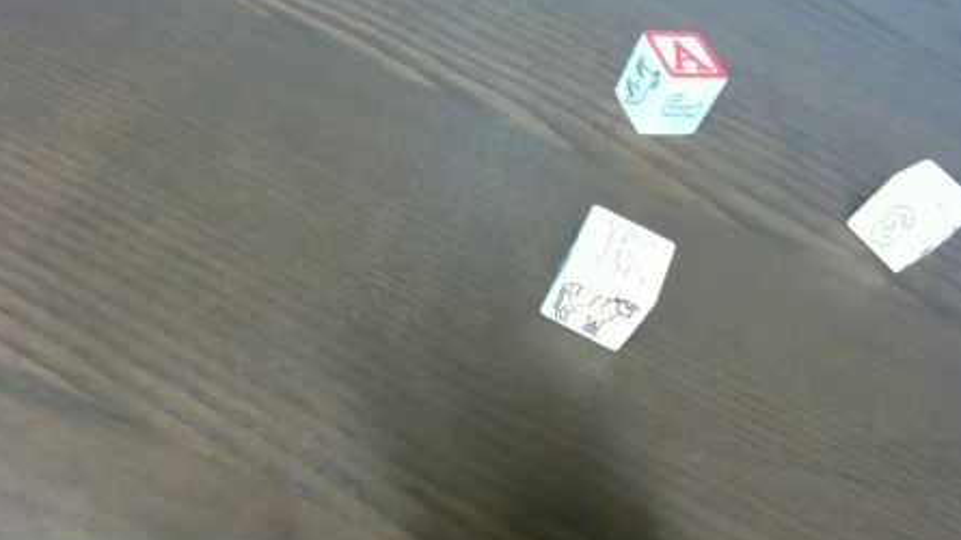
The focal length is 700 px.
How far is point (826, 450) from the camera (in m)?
0.240
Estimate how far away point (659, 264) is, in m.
0.224
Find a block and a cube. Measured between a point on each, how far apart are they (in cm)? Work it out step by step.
Block: pixel (672, 78), depth ≈ 28.0 cm
Cube: pixel (923, 206), depth ≈ 27.9 cm
Difference across the image ≈ 11.3 cm
Depth difference = 28.0 - 27.9 = 0.1 cm
Total distance = sqrt(difference across the image^2 + depth difference^2) = sqrt(11.3^2 + 0.1^2) = 11.3 cm
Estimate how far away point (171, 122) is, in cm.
25.0
